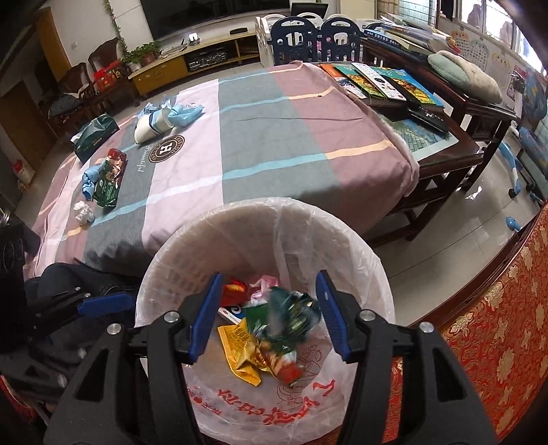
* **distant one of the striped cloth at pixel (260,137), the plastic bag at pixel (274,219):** The striped cloth.
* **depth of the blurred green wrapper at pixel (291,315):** 21.6 centimeters.
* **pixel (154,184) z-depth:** 30.9 centimeters.
